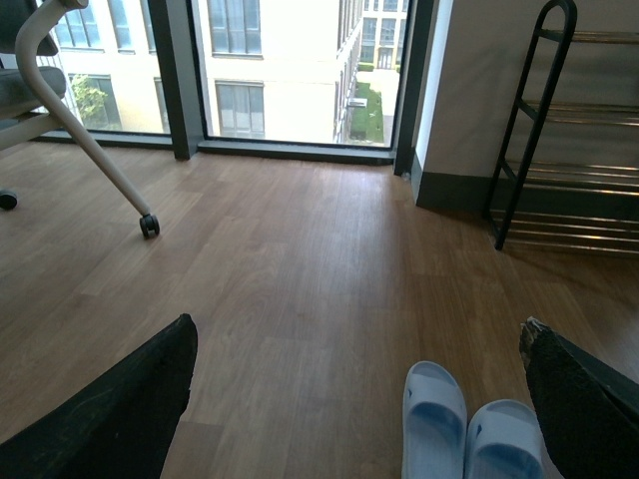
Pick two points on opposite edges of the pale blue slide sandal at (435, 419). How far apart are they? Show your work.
Actual size ≈ 8.7 cm
Opposite edges: (404, 419), (467, 421)
Size in pixels = √((467 - 404)² + (421 - 419)²) = 63 px
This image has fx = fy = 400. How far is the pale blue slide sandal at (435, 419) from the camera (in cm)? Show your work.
Depth = focal length × actual size / size in pixels = 400 × 8.7 / 63 = 55.2 cm
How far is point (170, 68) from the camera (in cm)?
138.4
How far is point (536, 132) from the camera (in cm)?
87.6
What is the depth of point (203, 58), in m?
1.531
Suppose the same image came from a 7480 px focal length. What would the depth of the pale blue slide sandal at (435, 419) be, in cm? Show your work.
Depth = focal length × actual size / size in pixels = 7480 × 8.7 / 63 = 1033.0 cm
